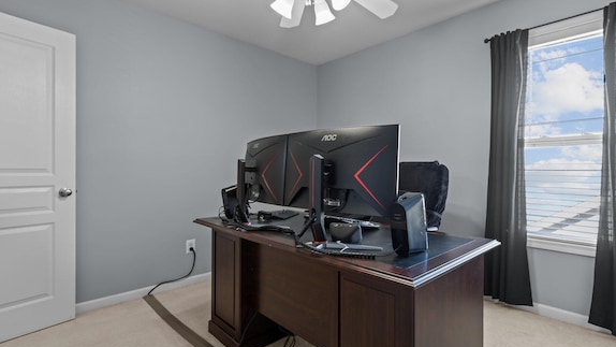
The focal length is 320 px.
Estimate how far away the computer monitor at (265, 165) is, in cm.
173.8
